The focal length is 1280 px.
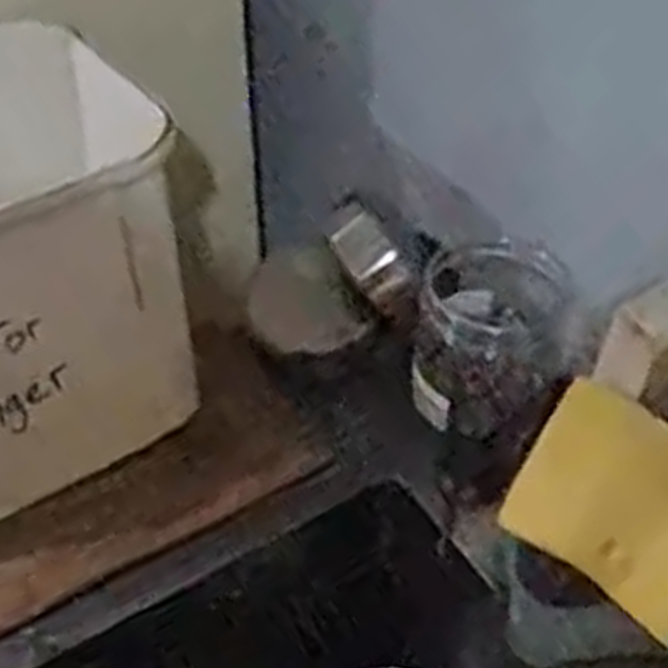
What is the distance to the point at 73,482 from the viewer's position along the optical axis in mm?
749

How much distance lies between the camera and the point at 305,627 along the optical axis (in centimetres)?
77.6

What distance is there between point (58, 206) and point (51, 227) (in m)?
0.011

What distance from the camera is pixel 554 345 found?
755 millimetres

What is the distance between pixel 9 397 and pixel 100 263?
9.3cm

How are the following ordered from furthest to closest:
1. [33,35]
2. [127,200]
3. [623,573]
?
[33,35] > [127,200] > [623,573]

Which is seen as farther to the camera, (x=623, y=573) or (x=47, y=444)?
(x=47, y=444)

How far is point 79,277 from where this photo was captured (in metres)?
0.658

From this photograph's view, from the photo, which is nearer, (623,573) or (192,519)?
(623,573)

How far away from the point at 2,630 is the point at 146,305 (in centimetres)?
19.7

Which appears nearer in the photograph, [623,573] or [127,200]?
[623,573]

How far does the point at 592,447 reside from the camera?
63.6 cm

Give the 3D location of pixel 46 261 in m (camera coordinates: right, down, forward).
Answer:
(-0.145, -0.036, 0.641)

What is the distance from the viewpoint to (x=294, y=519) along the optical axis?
29.67 inches

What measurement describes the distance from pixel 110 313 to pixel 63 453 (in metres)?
0.099

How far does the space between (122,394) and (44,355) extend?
6.0 centimetres

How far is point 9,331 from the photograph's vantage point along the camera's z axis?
25.84 inches

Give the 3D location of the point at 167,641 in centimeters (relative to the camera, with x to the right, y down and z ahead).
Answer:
(-9.7, 17.9, 73.4)

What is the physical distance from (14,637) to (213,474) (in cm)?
15.2

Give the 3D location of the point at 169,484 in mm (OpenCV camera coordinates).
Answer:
(-99, 91, 765)

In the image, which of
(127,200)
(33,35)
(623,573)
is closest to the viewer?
(623,573)

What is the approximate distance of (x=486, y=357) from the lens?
77.0 cm

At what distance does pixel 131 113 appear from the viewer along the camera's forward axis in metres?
0.792
